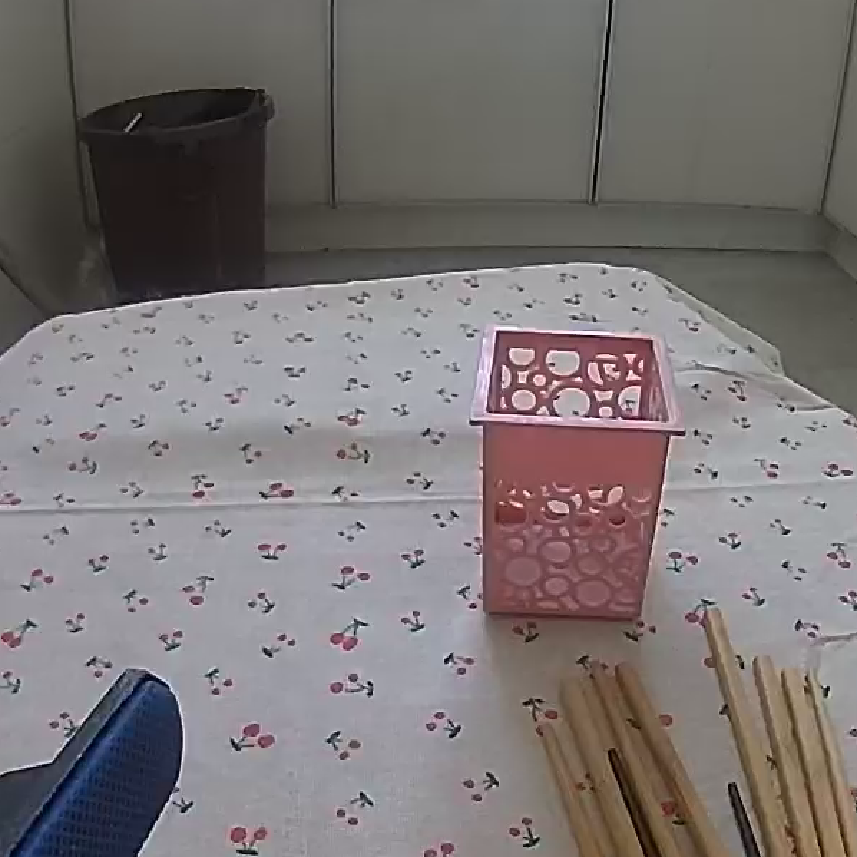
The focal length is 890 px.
Against the dark bin at (175, 161), in depth from the camera, the pink perforated basket at (582, 529) is closer.
the way the pink perforated basket at (582, 529) has to move sideways to be horizontally centred in the shot: left.
Vertical direction of the pink perforated basket at (582, 529) from the dark bin at (175, 161) in the frame: down
To reach the dark bin at (175, 161), the pink perforated basket at (582, 529) would have to move horizontally in the image, toward the left.
